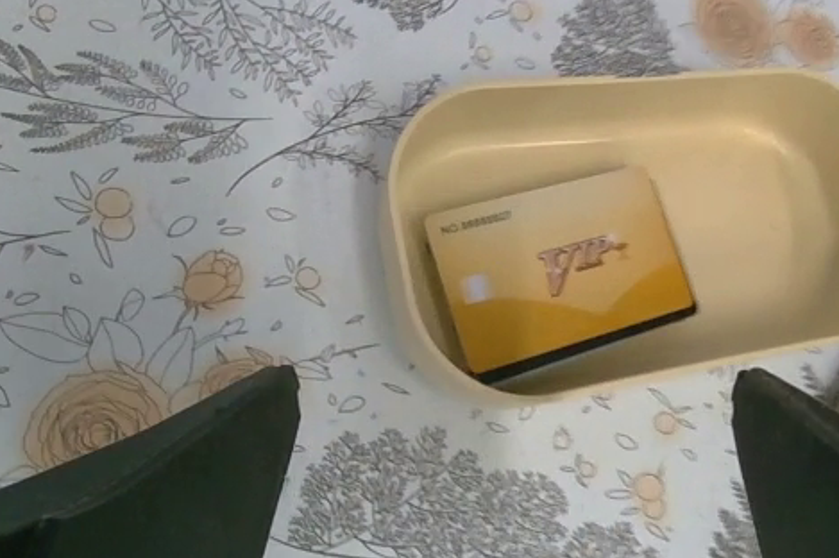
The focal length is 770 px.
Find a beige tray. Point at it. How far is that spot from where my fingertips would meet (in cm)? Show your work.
Where the fingertips would meet: at (516, 384), depth: about 14.9 cm
Beige tray: at (759, 149), depth: about 31.5 cm
Forward = object depth - fingertip depth = 31.5 - 14.9 = 16.6 cm
Right of the fingertips: about 9.7 cm
Down from the fingertips: about -7.5 cm
Distance = sqrt(forward^2 + right^2 + down^2) = sqrt(16.6^2 + 9.7^2 + (-7.5)^2) = 20.6 cm
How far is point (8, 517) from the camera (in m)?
0.08
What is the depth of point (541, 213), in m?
0.26
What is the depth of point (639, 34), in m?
0.32
